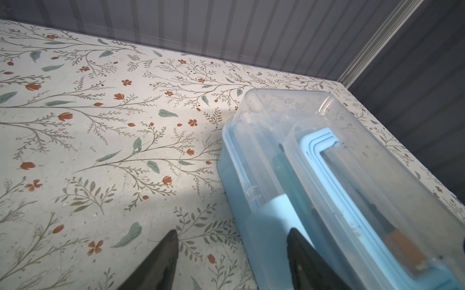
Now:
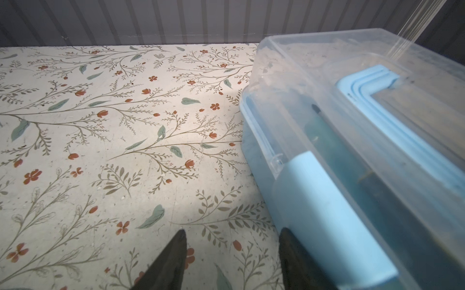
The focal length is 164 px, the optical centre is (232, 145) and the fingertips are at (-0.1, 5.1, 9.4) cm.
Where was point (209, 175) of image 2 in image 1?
[186, 192]
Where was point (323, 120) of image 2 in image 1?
[285, 158]
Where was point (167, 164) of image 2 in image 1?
[144, 179]
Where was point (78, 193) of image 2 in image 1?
[37, 210]
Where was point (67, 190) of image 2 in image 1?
[22, 206]
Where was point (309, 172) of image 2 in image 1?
[285, 212]
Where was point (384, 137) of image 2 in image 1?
[326, 189]
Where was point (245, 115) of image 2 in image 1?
[226, 144]
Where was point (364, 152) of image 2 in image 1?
[311, 194]
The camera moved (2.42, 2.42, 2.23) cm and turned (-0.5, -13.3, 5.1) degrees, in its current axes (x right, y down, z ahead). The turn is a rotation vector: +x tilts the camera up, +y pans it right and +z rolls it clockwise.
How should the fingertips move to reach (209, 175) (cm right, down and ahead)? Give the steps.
Same point in image 1: (186, 192)
Lens distortion: small
Without the rotation = (186, 192) rotated by (0.5, 13.3, -5.1) degrees = (229, 191)
Disparity in x = 229 - 209 = 20 px
Pixels from centre = 229 - 232 = -3 px
Depth = (focal length * move right - pixels from centre * move ahead) / disparity = (164 * 2.42 - (-3) * 2.23) / 20 = (396.88 - (-6.69)) / 20 = 403.57 / 20 = 20.2 cm
Right of the camera ~ -2.9 cm
Down from the camera ~ 3.5 cm
Offset = (right, down, depth) - fingertips = (-2.9, 3.5, 20.2) - (-0.1, 5.1, 9.4) = (-2.8, -1.6, 10.8) cm
Would closing now pinch that exact spot? no
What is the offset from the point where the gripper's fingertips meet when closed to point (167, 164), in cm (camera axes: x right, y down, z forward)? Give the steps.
Same point in image 1: (144, 179)
Lens distortion: small
Without the rotation = (144, 179) rotated by (0.5, 13.3, -5.1) degrees = (191, 180)
Disparity in x = 191 - 167 = 24 px
Pixels from centre = 191 - 232 = -41 px
Depth = (focal length * move right - pixels from centre * move ahead) / disparity = (164 * 2.42 - (-41) * 2.23) / 24 = (396.88 - (-91.43)) / 24 = 488.31 / 24 = 20.3 cm
Right of the camera ~ -8.1 cm
Down from the camera ~ 2.2 cm
Offset = (right, down, depth) - fingertips = (-8.1, 2.2, 20.3) - (-0.1, 5.1, 9.4) = (-8.0, -2.9, 10.9) cm
Would closing now pinch that exact spot? no
